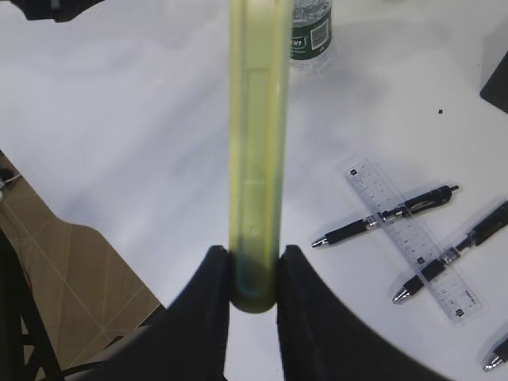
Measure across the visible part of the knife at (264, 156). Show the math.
Real size ≈ 1.4 cm
Opposite edges: (230, 156), (284, 156)
Size in the image = 284 - 230 = 54 px
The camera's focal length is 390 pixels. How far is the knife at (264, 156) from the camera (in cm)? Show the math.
Distance = focal length * real size / size in the image = 390 * 1.4 / 54 = 10.1 cm
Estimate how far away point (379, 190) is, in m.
0.38
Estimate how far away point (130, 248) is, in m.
0.42
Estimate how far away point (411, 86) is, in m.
0.41
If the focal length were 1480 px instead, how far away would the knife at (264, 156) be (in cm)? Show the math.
Distance = focal length * real size / size in the image = 1480 * 1.4 / 54 = 38.4 cm
